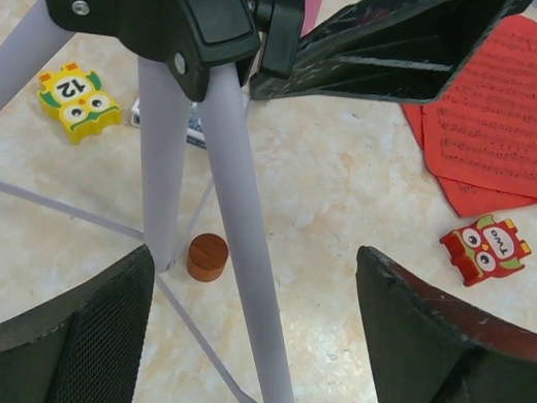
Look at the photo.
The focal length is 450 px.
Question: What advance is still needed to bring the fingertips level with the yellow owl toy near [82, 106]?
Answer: 8.8 in.

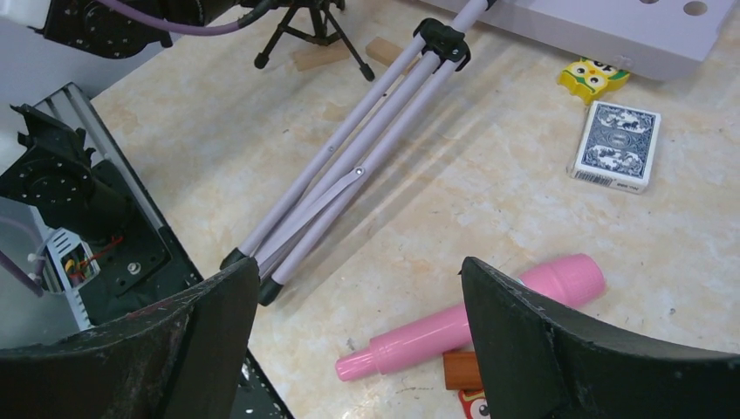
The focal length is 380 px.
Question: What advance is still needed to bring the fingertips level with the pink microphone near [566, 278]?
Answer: 2.9 in.

